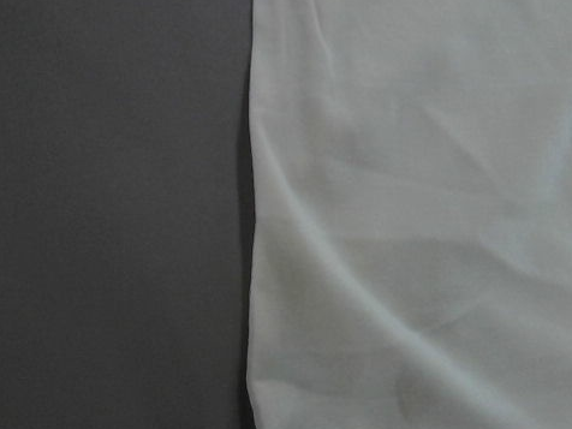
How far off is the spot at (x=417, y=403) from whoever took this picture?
Roughly 0.177 m.

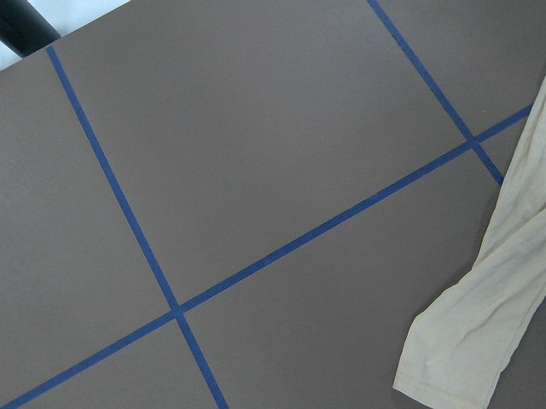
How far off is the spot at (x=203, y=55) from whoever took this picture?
Roughly 0.516 m.

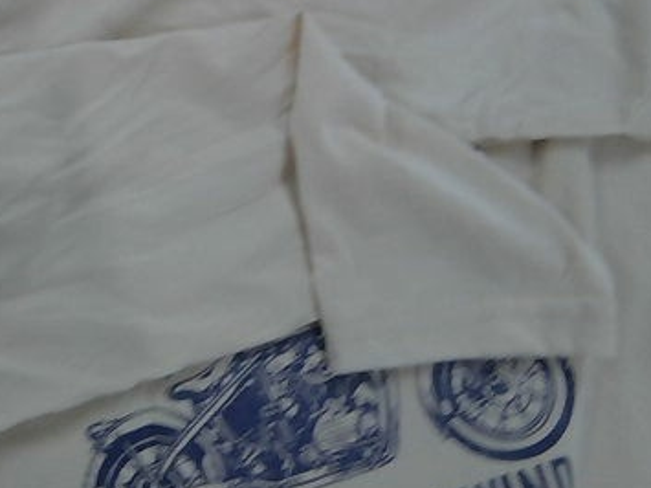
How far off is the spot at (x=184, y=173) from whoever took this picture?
Roughly 0.298 m.

